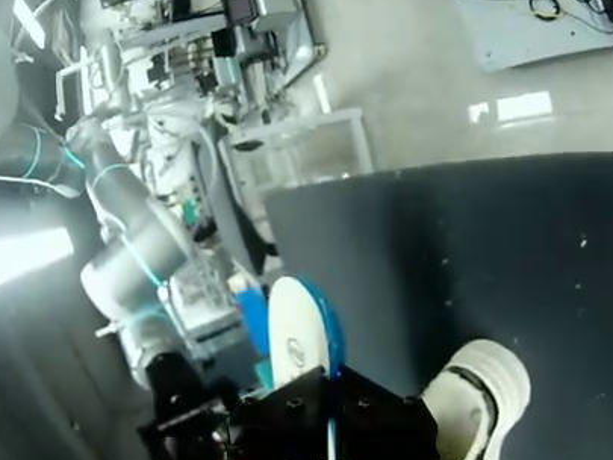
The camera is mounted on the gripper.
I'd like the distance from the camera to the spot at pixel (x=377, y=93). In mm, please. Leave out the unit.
1333
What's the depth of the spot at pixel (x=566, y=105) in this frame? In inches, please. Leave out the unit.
22.9
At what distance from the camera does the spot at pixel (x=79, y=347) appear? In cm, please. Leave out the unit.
309.2
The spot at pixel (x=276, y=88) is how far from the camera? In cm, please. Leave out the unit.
220.5
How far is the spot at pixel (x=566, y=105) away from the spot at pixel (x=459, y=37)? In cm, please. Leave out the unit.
42.1
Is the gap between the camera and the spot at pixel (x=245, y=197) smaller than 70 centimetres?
no
